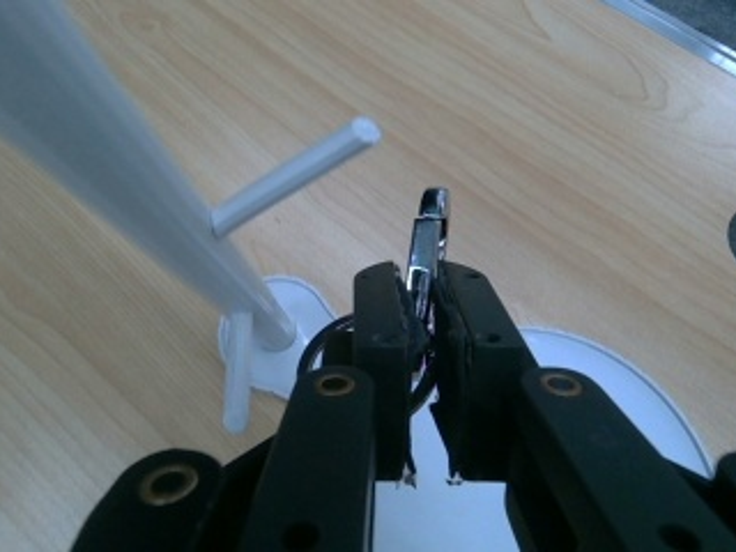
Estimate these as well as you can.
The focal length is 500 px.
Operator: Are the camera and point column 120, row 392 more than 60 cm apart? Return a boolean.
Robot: False
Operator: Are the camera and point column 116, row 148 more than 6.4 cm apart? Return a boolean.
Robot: True
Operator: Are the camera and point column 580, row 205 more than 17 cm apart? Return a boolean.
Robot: True
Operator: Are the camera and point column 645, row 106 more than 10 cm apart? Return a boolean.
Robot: True
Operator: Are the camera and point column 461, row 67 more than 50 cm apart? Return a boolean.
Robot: False
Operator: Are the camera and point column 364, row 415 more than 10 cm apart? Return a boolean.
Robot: False
